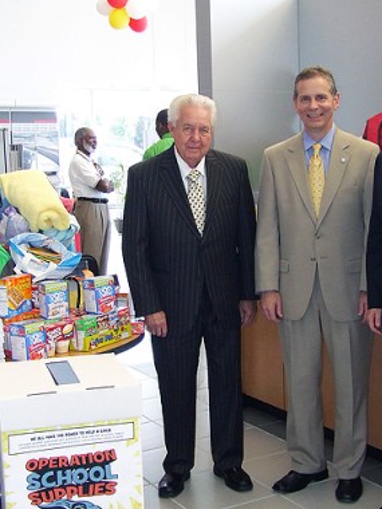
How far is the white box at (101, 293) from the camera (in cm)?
315.4
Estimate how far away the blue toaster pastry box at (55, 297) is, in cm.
304.1
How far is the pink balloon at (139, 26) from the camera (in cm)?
976.6
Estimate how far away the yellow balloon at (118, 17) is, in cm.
946.5
